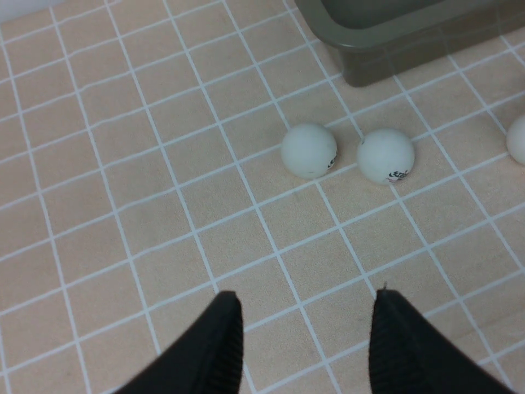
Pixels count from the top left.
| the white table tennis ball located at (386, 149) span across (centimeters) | 3.8 |
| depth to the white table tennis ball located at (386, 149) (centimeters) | 32.9 |
